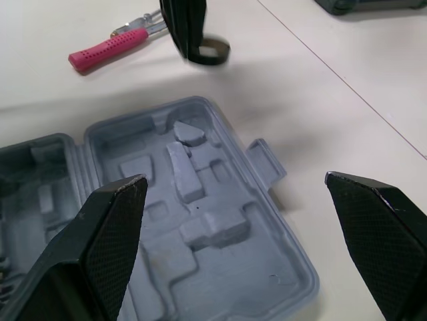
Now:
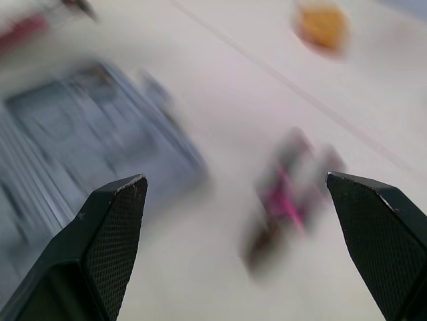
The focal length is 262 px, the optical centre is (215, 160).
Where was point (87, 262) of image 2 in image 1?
on the gripper
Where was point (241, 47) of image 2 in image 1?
[375, 111]
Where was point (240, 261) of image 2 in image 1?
out of view
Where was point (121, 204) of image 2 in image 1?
on the gripper
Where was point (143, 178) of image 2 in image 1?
on the gripper
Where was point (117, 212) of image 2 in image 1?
on the gripper
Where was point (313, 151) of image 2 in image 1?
out of view
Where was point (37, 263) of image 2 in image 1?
on the gripper
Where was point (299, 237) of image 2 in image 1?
out of view
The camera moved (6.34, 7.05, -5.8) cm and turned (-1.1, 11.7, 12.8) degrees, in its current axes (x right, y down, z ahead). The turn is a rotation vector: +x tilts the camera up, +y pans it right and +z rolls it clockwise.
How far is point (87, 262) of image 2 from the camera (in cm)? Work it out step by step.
Match in image 1: it moves with the camera, so can't triangulate
Estimated depth ≈ 5.7 cm
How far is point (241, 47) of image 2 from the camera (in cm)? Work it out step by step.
Match in image 1: (375, 111)
Lens distortion: small
Without the rotation = (375, 111) rotated by (1.1, -11.7, -12.8) degrees = (296, 85)
Disparity in x = 296 - 241 = 55 px
Pixels from centre = 296 - 215 = 81 px
Depth = (focal length · move right - pixels from centre · move ahead) / disparity = (262 · 6.34 - 81 · (-5.8)) / 55 = (1661.08 - (-469.8)) / 55 = 2130.88 / 55 = 38.7 cm
